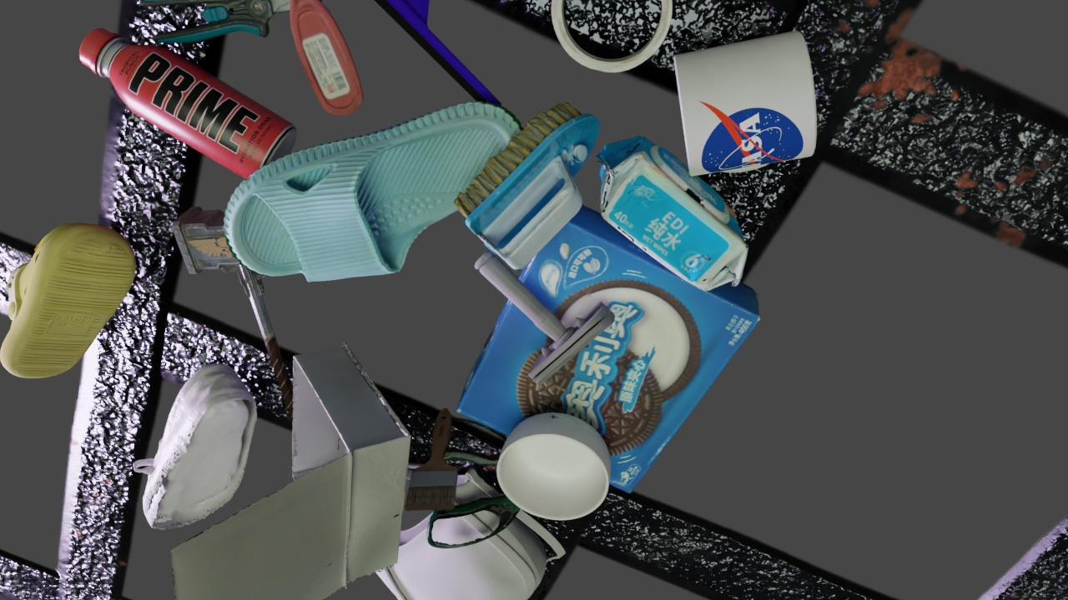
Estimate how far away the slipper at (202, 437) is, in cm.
83.9
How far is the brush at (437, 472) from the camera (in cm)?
74.4
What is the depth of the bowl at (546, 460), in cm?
71.2
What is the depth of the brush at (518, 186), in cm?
61.4
